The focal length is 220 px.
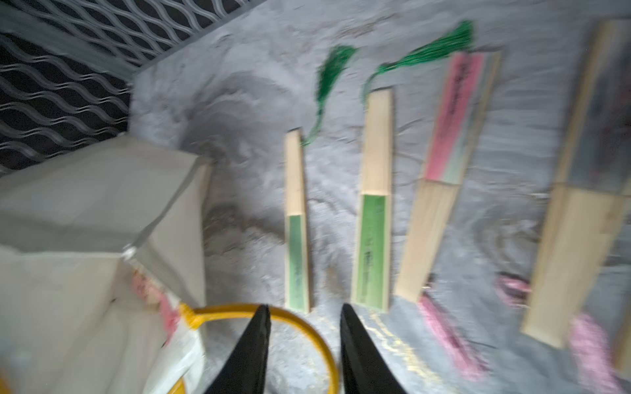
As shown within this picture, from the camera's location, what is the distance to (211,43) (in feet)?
1.359

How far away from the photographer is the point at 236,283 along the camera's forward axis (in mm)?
331

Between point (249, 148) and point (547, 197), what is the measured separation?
0.326m

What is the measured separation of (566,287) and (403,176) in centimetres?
13.4

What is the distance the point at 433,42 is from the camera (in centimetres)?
21.3

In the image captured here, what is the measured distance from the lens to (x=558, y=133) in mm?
164

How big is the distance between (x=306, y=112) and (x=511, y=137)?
207mm

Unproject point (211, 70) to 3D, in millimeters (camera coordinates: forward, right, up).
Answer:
(407, -177, 214)

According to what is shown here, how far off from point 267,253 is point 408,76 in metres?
0.258

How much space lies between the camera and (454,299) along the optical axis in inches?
7.53

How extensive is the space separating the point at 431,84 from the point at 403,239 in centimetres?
14.2

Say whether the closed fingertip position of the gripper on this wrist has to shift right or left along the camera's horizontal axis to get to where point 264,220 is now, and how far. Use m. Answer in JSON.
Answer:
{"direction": "left", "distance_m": 0.063}

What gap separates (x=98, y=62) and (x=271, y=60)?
547mm

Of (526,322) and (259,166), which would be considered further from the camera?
(259,166)

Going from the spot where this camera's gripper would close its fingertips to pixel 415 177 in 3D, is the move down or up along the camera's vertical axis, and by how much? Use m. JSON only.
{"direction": "up", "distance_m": 0.066}

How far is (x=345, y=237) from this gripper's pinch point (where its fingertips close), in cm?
15.8

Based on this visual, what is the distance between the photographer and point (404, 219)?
0.216 metres

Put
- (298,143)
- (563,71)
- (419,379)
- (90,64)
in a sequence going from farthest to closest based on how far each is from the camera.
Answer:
(90,64), (298,143), (419,379), (563,71)

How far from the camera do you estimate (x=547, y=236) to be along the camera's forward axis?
6.42 inches

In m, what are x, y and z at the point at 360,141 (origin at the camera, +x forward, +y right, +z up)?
(0.246, 0.058, 0.055)

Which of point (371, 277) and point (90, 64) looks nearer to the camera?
point (371, 277)

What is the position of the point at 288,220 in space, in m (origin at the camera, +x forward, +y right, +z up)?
(0.287, -0.026, -0.032)

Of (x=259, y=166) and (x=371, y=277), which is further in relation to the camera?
(x=259, y=166)

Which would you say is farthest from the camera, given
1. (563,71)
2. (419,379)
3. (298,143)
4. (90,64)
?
(90,64)

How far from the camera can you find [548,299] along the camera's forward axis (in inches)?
6.34

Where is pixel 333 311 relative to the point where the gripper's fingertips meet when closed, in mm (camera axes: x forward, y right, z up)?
(153, 28, -72)

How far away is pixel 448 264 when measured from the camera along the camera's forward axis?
19.5cm
